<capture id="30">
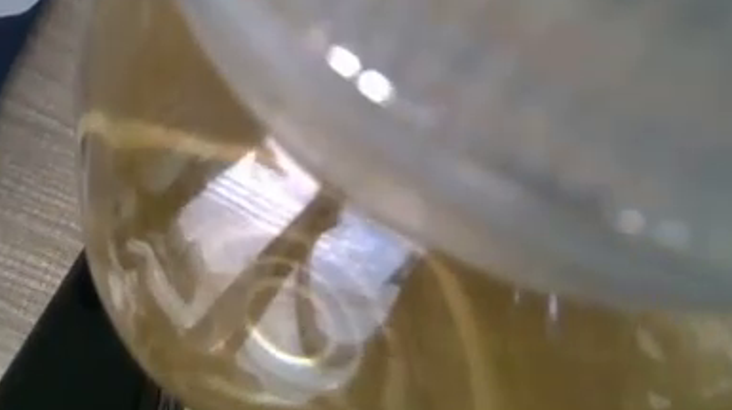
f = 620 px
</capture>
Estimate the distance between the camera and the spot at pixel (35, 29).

18.8 cm

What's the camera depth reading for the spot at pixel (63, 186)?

18.5 cm

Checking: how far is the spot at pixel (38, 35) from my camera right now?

18.8 cm

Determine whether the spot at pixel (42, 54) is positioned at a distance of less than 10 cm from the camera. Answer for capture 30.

No

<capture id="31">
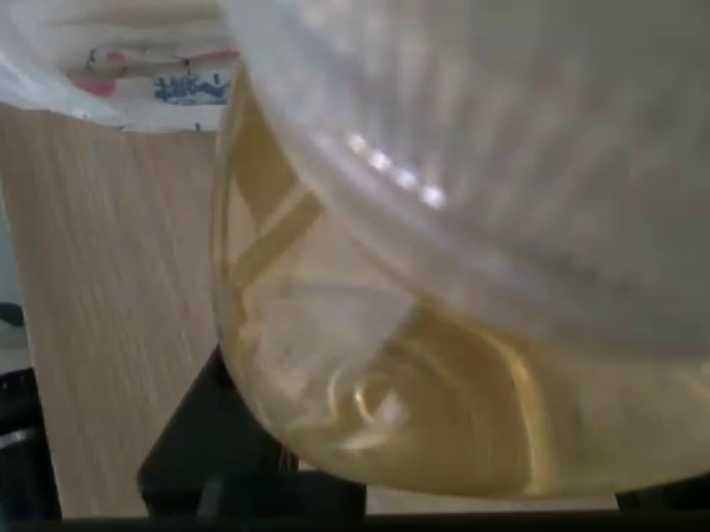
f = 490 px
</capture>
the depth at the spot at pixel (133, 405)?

31.5 cm

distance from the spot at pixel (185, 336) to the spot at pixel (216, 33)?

27.6 cm

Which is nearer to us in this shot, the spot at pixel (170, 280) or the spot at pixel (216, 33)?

The spot at pixel (170, 280)

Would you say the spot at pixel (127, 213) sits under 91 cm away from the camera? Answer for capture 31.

Yes

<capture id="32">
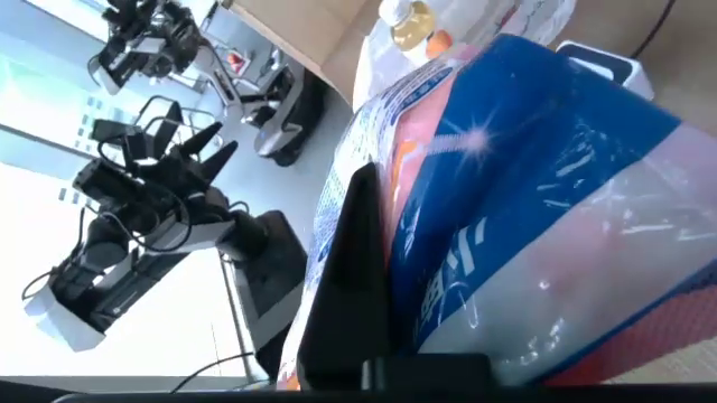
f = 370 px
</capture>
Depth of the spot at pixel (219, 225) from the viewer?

59.9 cm

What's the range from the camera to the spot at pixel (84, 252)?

53.8 cm

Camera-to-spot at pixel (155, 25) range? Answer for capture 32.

151.2 cm

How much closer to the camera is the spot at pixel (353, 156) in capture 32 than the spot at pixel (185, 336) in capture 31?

21.4 cm

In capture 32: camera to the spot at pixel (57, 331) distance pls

56.0 cm

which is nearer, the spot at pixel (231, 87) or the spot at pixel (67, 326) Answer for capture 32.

The spot at pixel (67, 326)

